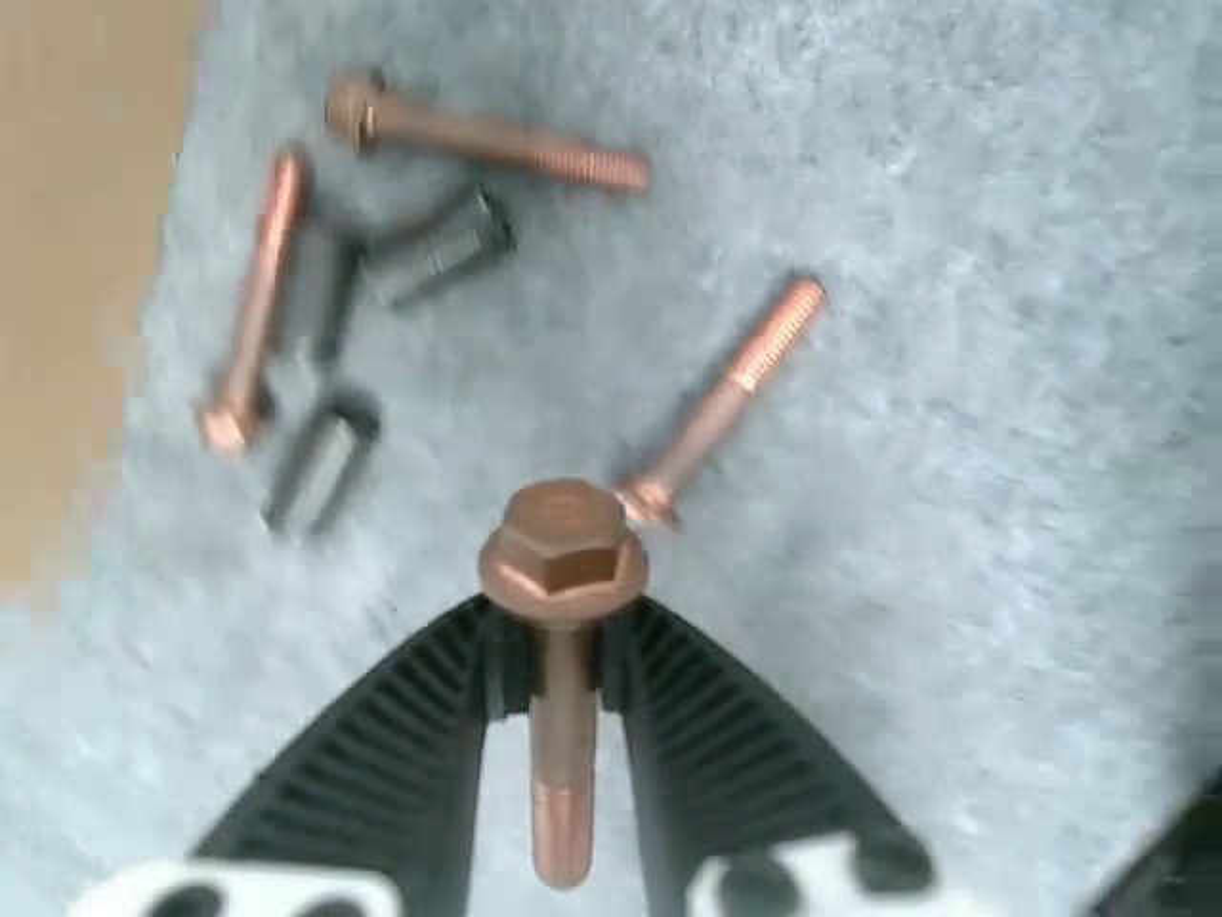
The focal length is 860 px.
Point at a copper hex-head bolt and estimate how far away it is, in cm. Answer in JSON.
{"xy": [231, 419], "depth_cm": 21.3}
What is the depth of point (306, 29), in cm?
20.8
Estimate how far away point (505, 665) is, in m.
0.114
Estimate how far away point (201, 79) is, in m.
0.212
